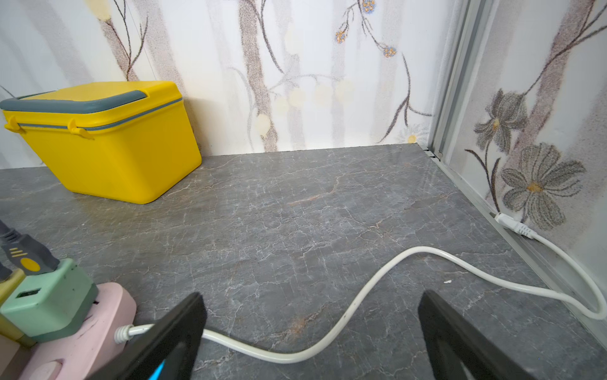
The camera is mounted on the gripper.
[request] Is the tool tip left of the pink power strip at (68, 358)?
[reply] no
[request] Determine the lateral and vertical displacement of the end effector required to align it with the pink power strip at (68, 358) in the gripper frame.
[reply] left 184 millimetres, down 96 millimetres
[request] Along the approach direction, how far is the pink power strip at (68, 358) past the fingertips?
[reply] approx. 27 millimetres
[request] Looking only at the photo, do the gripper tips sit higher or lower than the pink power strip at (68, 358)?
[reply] higher
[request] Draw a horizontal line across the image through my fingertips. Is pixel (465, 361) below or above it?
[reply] below
